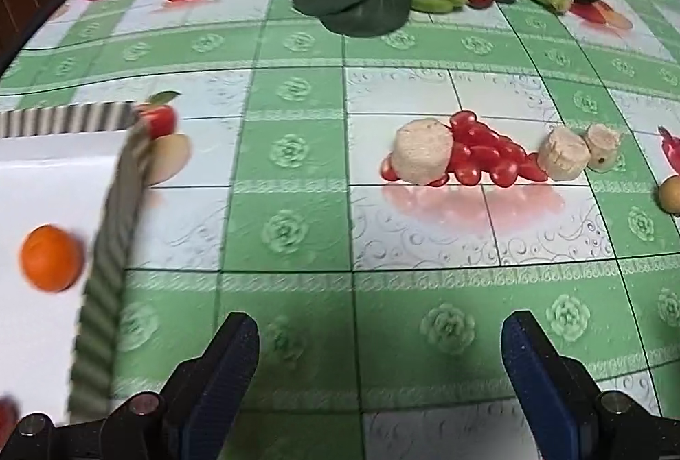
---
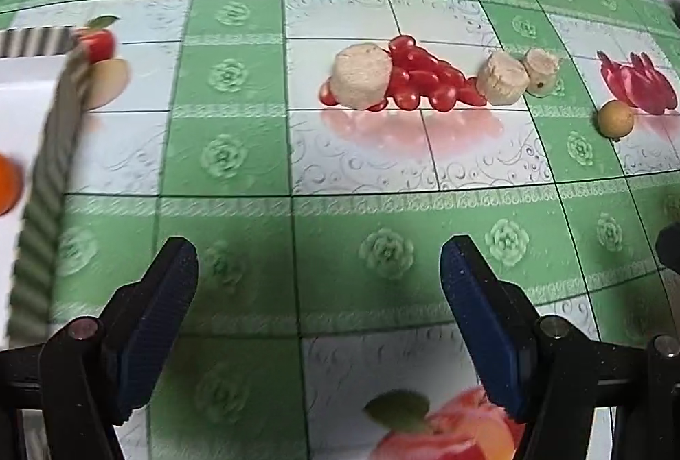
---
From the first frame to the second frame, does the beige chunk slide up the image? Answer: Yes.
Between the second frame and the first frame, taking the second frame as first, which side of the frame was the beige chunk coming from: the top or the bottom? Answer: The top.
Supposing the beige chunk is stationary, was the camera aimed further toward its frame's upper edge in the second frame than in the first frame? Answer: No.
